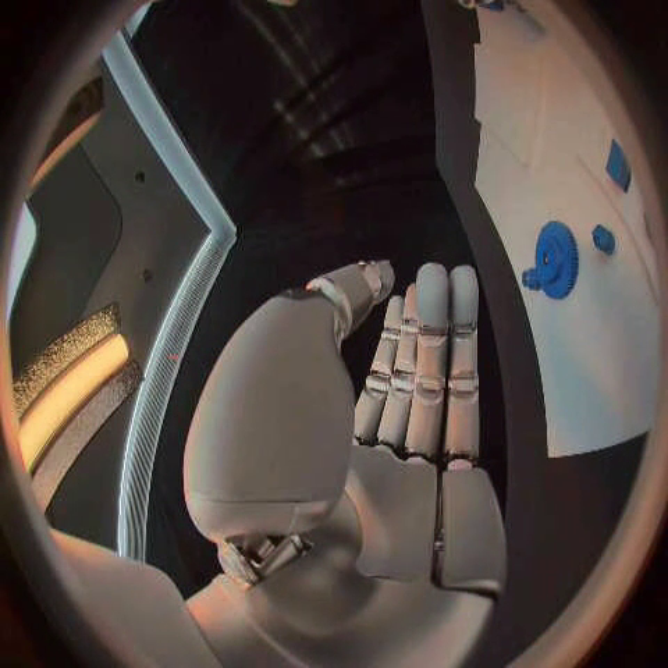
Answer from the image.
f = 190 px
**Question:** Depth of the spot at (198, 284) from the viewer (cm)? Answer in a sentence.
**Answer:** From the lens, the spot at (198, 284) is about 134.1 centimeters away.

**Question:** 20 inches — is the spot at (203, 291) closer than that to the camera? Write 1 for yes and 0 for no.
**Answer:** 0

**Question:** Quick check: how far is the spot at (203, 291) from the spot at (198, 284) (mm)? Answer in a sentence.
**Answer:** The distance separating the spot at (203, 291) and the spot at (198, 284) is roughly 71 millimeters.

